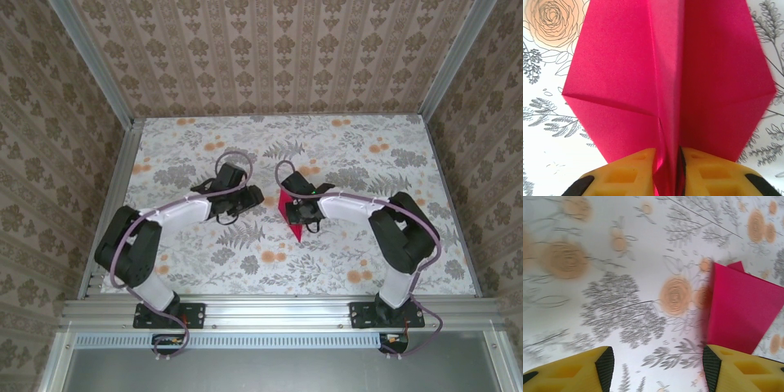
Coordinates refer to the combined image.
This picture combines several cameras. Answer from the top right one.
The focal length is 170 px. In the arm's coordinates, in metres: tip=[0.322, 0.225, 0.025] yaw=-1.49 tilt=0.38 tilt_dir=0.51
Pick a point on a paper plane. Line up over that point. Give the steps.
Paper plane: pixel (669, 71)
Going straight down, the gripper lands at: (668, 155)
Error right in the image ≈ 0.002 m
Error up in the image ≈ 0.044 m
Image right, in the arm's axes = (cos(yaw), sin(yaw)) = (cos(-1.49), sin(-1.49)) = (0.081, -0.997)
Image up, in the arm's axes = (-sin(yaw), cos(yaw)) = (0.997, 0.081)
Move = error right × image right + error up × image up = 0.002 × (0.081, -0.997) + 0.044 × (0.997, 0.081) = (0.044, 0.002) m
New position = tip + move = (0.322, 0.225) + (0.044, 0.002) = (0.366, 0.227) m
Length of the move = √(0.044² + 0.002²) = 0.044 m
Already lined up (within 0.02 m)? 0.044 ≥ 0.02, so no
